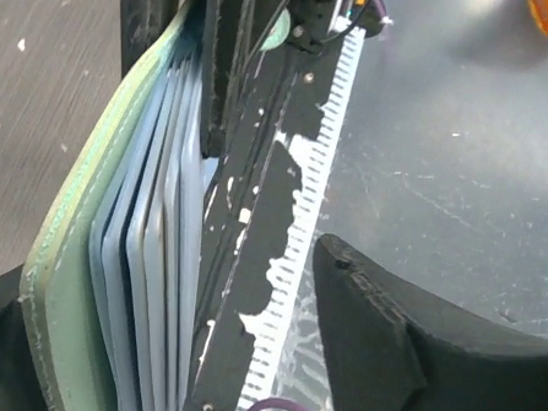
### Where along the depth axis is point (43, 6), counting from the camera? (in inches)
18.6 in

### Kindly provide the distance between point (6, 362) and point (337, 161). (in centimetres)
50.8 cm

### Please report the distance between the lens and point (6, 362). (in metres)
0.082 m

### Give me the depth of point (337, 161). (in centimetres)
57.3 cm

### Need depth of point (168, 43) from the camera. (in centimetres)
10.2 cm

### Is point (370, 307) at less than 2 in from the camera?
nope

